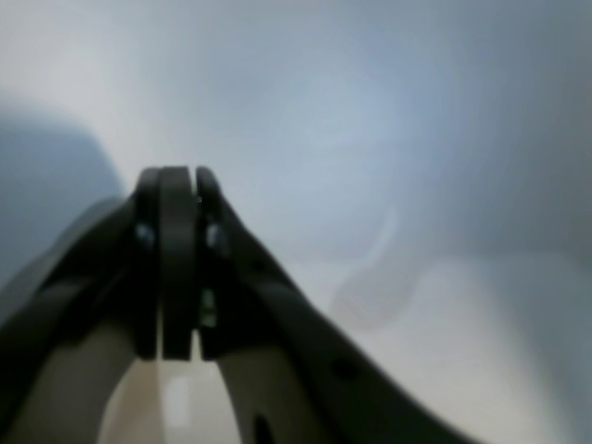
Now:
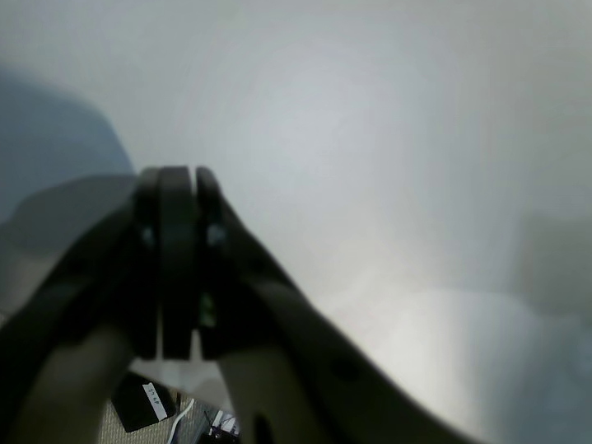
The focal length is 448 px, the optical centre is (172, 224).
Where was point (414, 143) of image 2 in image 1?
hidden
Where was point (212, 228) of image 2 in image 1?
on the gripper
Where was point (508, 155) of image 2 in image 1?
hidden
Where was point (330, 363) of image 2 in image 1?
on the gripper
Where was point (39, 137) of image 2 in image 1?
out of view
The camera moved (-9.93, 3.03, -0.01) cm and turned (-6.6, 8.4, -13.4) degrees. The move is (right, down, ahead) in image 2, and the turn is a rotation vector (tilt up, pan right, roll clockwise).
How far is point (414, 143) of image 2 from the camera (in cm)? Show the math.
Same point in image 1: hidden, so can't triangulate
Depth ≈ 14.0 cm
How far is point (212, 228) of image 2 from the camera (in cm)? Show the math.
Same point in image 1: it moves with the camera, so can't triangulate
Depth ≈ 9.4 cm
